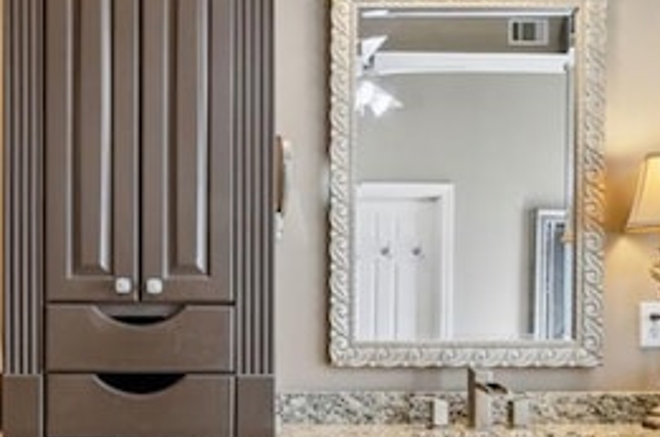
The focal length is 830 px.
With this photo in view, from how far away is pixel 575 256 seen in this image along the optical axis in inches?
95.2

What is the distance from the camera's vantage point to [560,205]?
2.42 metres

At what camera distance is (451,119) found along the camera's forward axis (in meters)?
2.40

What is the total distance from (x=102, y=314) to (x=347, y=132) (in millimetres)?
876

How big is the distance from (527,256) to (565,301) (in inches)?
6.4

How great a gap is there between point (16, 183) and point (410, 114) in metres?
1.09

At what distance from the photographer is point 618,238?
247 cm

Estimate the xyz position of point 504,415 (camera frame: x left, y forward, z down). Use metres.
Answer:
(-0.45, 2.26, 0.53)

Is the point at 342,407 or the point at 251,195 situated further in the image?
the point at 342,407

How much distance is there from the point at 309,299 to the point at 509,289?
539mm

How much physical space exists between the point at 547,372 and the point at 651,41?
95 cm

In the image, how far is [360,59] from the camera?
237 centimetres

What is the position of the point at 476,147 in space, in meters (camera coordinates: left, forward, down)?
(-0.38, 2.41, -0.18)

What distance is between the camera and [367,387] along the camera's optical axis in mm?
2292

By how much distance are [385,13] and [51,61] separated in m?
0.97

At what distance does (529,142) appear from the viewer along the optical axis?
2430 mm

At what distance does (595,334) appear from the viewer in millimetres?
2401

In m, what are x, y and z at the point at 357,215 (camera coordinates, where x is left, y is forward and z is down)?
(-0.07, 2.31, 0.00)

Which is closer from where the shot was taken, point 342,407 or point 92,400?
point 92,400

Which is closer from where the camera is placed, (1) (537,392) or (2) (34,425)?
(2) (34,425)

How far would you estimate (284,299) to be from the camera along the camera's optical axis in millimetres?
2283
